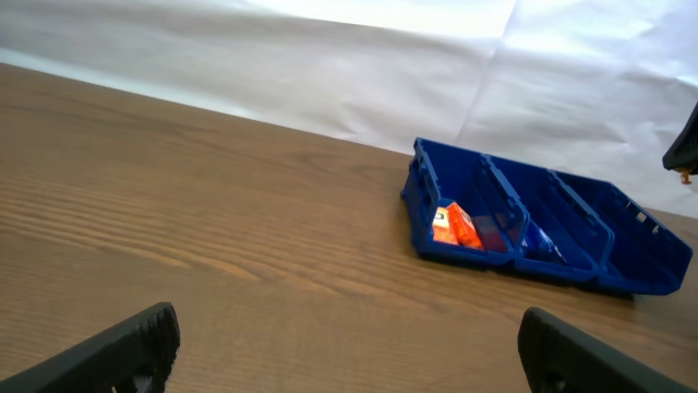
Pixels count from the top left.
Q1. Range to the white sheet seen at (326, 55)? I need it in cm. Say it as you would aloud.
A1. Fifty-four centimetres.

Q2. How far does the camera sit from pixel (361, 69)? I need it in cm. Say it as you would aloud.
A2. Fifty-five centimetres.

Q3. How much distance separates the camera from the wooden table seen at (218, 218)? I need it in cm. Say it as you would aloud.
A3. Thirty-eight centimetres.

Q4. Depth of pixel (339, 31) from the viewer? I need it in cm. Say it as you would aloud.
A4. Fifty-two centimetres.

